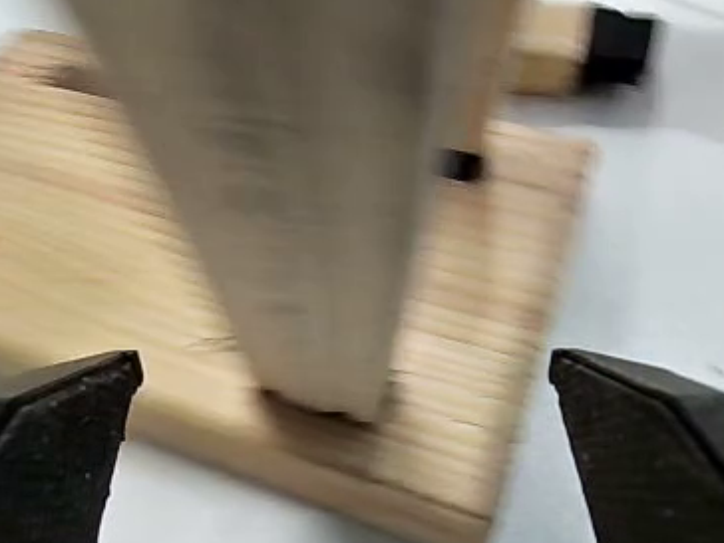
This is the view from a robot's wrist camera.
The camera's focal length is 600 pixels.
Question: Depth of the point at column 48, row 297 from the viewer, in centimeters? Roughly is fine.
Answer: 17 cm

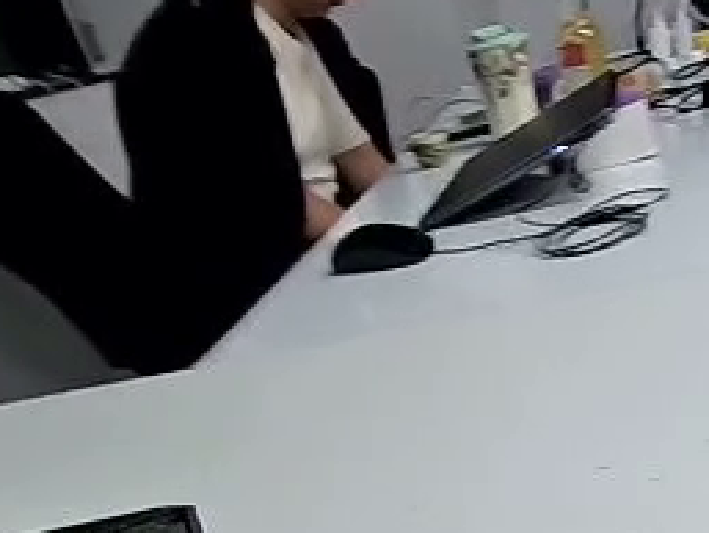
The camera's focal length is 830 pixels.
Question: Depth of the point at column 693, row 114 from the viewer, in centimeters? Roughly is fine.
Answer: 116 cm

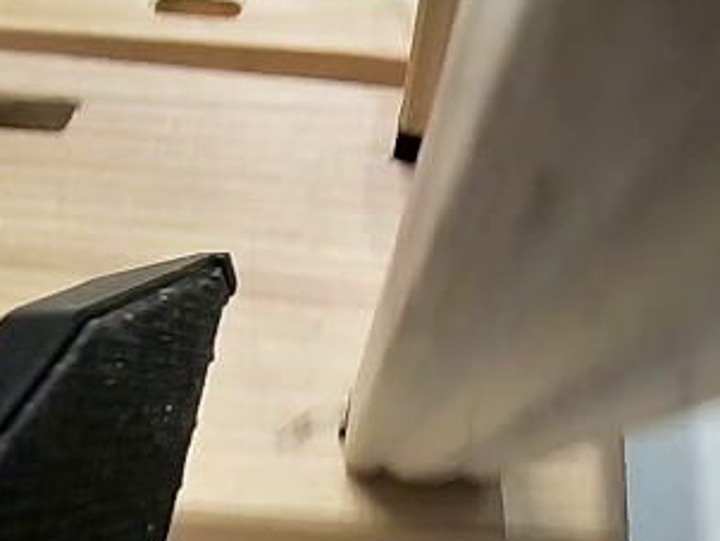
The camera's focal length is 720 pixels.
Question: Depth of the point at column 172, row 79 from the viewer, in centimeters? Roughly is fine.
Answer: 24 cm

